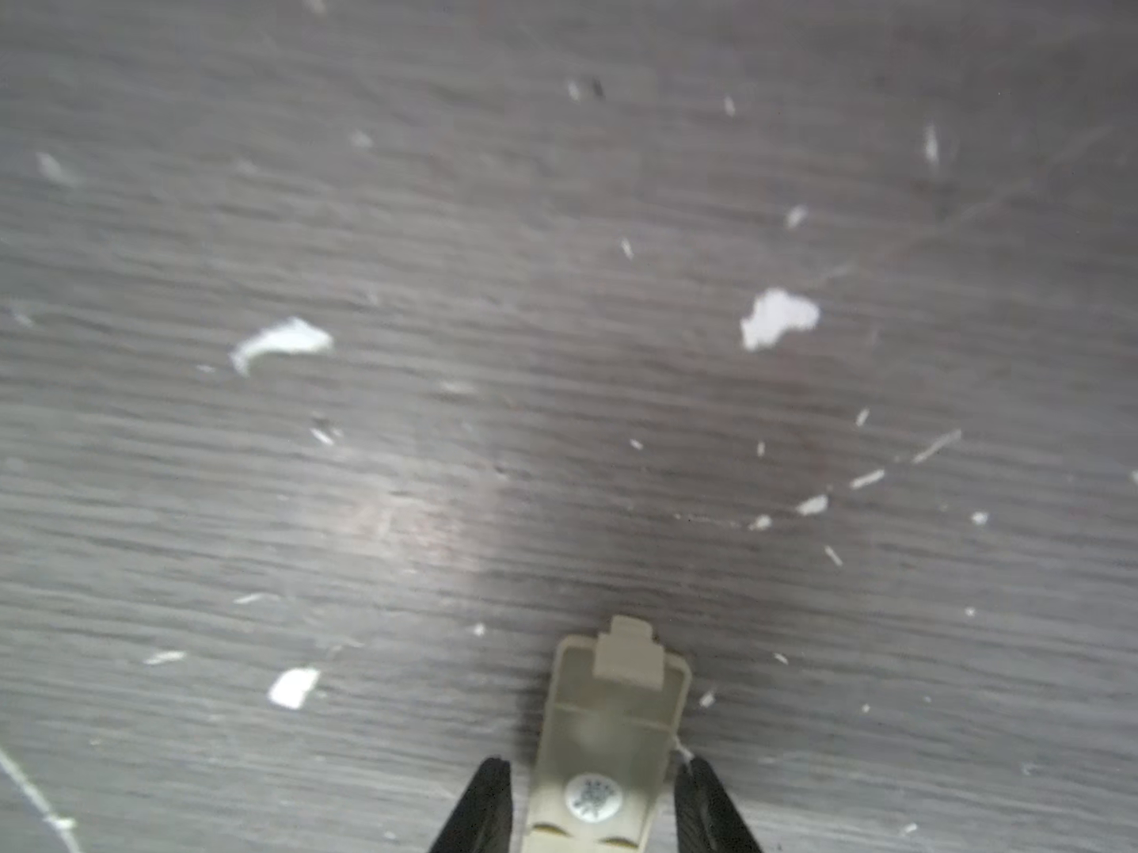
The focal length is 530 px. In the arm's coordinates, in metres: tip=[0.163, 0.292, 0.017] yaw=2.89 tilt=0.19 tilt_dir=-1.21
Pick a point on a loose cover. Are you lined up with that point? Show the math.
Loose cover: pixel (605, 734)
Where the gripper would land: (591, 767)
Gap right in the picture ≈ 0.002 m
Gap up in the picture ≈ 0.007 m
Picture right, in the arm's axes = (cos(yaw), sin(yaw)) = (cos(2.89), sin(2.89)) = (-0.969, 0.249)
Picture up, in the arm's axes = (-sin(yaw), cos(yaw)) = (-0.249, -0.969)
Move = gap right · picture right + gap up · picture up = 0.002 · (-0.969, 0.249) + 0.007 · (-0.249, -0.969) = (-0.004, -0.006) m
Goal = tip + move = (0.163, 0.292) + (-0.004, -0.006) = (0.159, 0.286) m
Distance to move = √((-0.004)² + (-0.006)²) = 0.007 m
Lined up (within 0.02 m)? 0.007 < 0.02, so yes
